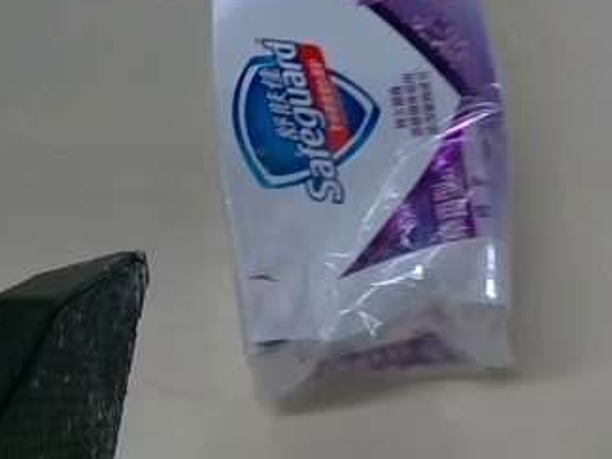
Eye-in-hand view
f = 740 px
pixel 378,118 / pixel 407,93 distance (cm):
0.9
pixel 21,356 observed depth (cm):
6.7
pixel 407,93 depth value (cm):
15.6
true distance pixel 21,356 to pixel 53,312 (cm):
0.7
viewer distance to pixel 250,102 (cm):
15.6
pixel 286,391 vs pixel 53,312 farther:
pixel 286,391
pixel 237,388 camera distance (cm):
15.2
